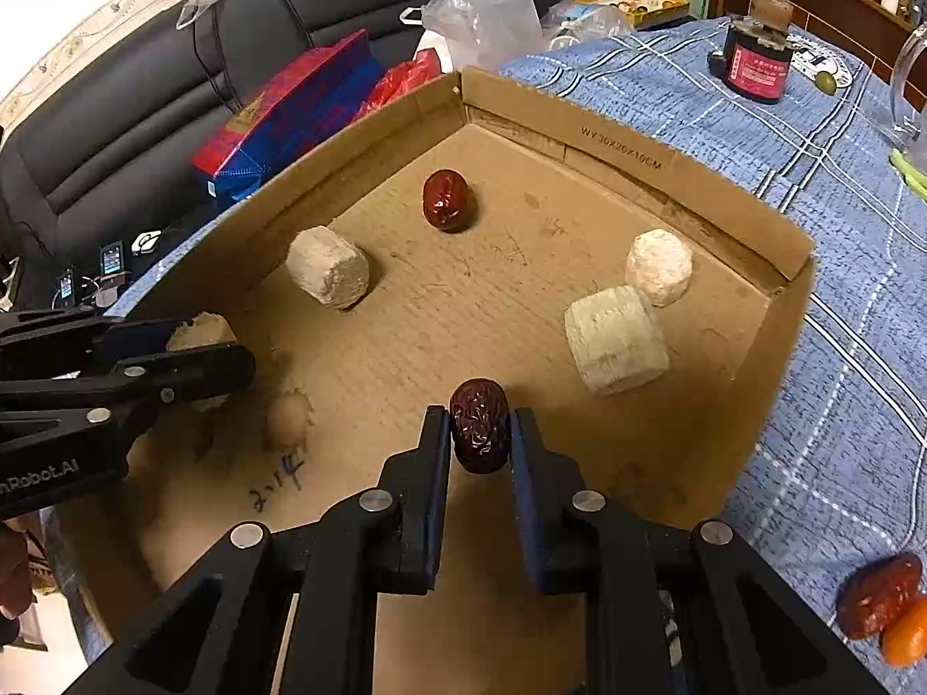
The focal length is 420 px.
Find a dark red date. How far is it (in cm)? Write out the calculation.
Position in the image: (478, 404)
Endpoints: (478, 378), (481, 473)
Size in the image = √((481 − 478)² + (473 − 378)²) = 95 px
Real size ≈ 2.8 cm
Depth = focal length × real size / size in the image = 420 × 2.8 / 95 = 12.4 cm
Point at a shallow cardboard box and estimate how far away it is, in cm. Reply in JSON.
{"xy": [566, 183], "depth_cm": 20.3}
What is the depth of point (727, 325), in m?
0.155
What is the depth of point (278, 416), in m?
0.149
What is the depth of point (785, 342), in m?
0.118
